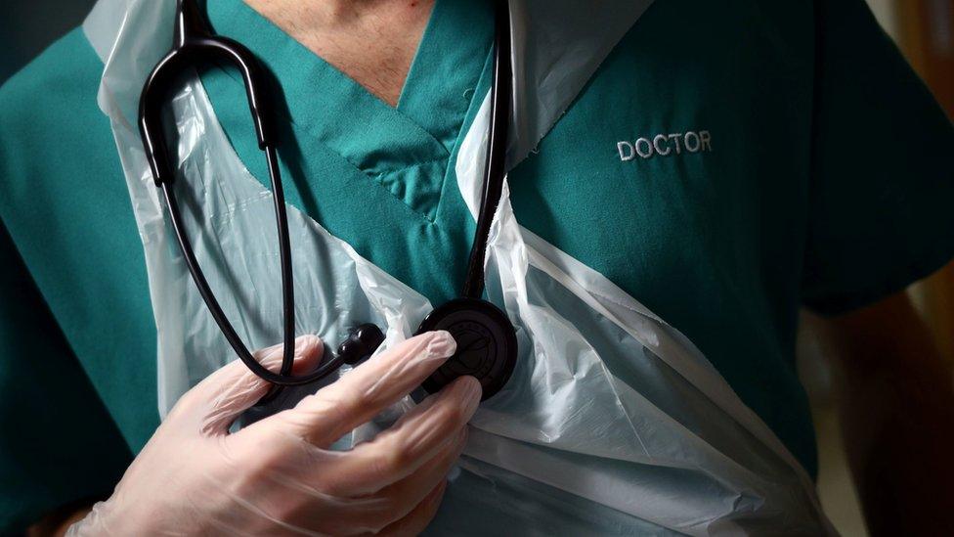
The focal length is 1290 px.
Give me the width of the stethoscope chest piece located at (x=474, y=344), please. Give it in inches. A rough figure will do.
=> 2 in
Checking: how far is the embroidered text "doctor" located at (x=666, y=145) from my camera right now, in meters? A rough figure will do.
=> 0.60 m
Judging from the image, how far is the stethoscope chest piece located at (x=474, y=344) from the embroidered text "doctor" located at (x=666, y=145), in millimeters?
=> 131 mm
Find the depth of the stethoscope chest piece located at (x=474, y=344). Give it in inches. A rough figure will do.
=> 23 in
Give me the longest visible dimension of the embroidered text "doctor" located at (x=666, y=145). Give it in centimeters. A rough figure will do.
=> 4 cm
